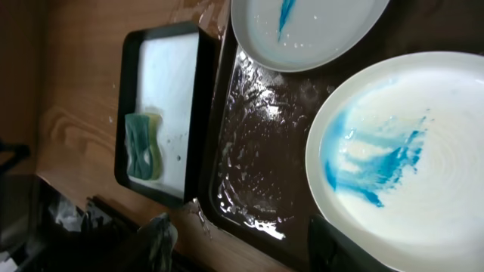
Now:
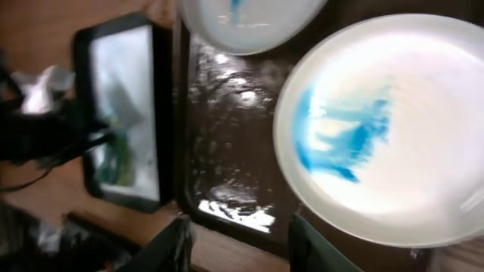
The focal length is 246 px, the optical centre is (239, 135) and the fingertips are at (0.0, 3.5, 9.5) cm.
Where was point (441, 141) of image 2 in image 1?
[474, 178]
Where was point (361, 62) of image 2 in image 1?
[400, 92]
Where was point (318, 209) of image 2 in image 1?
[339, 227]
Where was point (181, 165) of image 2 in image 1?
[210, 167]
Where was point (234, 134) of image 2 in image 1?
[265, 144]
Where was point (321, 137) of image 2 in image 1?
[351, 159]
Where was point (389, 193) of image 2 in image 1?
[414, 223]
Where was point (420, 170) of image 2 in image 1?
[449, 204]
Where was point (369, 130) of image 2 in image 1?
[400, 158]
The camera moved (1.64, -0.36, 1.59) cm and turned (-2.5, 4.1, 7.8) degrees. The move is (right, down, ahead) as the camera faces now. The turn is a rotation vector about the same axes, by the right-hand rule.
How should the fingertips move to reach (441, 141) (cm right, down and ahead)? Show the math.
In image 1: (474, 178)
Lens distortion: small
Corrected for the turn = (474, 178) rotated by (2.5, -4.1, -7.8) degrees = (444, 136)
Disparity in y = 136 - 141 = -5 px, too small to triangulate
Estimated depth ~ 20.0 cm
Right of the camera ~ 16.6 cm
Down from the camera ~ 0.5 cm
From the fingertips = (right, down, depth) - fingertips = (16.6, 0.5, 20.0) - (0.0, 3.5, 9.5) = (16.6, -3.0, 10.5) cm
Between the fingers? no
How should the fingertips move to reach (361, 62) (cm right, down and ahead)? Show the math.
In image 1: (400, 92)
Lens distortion: small
Corrected for the turn = (400, 92) rotated by (2.5, -4.1, -7.8) degrees = (370, 63)
Disparity in x = 370 - 361 = 9 px, too small to triangulate
Estimated depth ~ 22.3 cm
Right of the camera = (x - centre x) * depth / focal length = (361 - 239) * 22.3 / 246 = 11.1 cm
Down from the camera = (y - centre y) * depth / focal length = (62 - 135) * 22.3 / 246 = -6.6 cm
From the fingertips = (right, down, depth) - fingertips = (11.1, -6.6, 22.3) - (0.0, 3.5, 9.5) = (11.1, -10.1, 12.8) cm
Between the fingers? no
